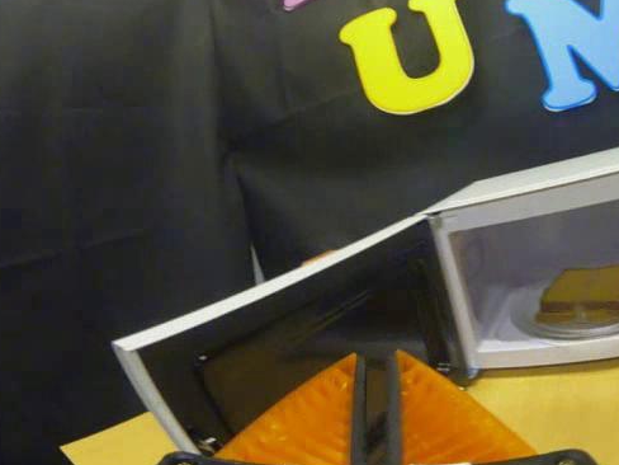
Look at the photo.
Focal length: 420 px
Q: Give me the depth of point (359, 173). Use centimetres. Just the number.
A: 98.2
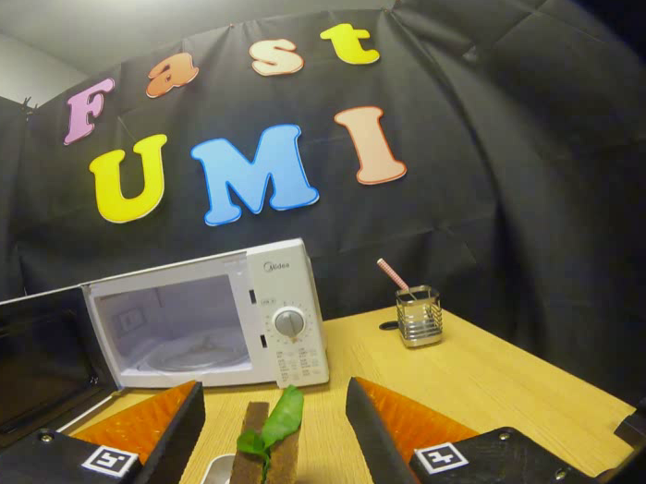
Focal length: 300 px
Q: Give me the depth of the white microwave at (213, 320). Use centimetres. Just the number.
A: 63.1
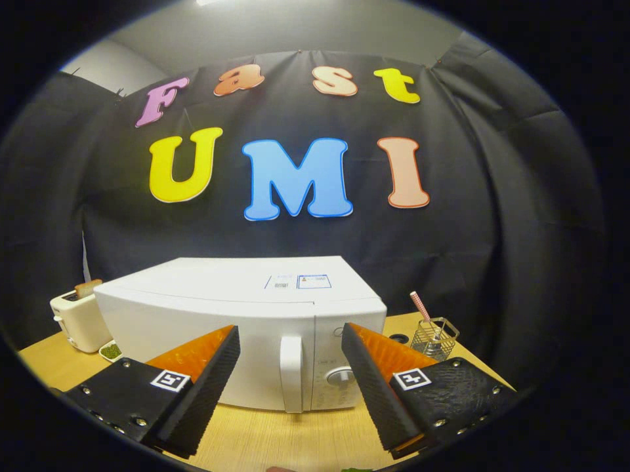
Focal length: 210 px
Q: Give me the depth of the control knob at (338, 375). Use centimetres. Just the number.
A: 19.0
